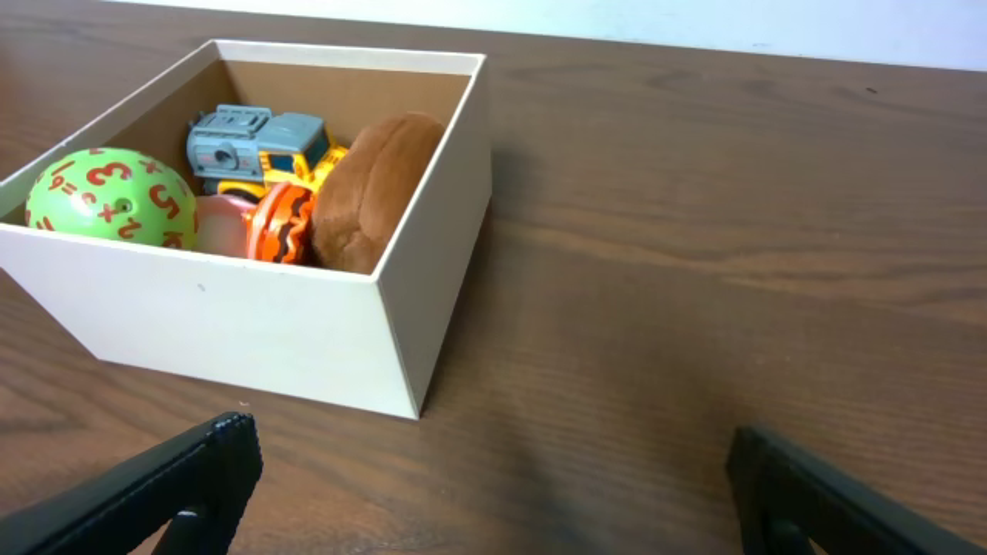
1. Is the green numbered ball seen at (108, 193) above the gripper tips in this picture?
Yes.
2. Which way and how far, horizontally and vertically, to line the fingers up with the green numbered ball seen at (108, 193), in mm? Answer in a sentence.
In the wrist camera view, aligning the jaws with the green numbered ball seen at (108, 193) takes a move of 166 millimetres left and 14 millimetres up.
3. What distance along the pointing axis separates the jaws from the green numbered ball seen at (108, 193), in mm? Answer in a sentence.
To be level with the green numbered ball seen at (108, 193), the gripper must still advance 137 millimetres.
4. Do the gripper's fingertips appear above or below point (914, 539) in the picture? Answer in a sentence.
In the picture, the gripper's fingertips are above point (914, 539).
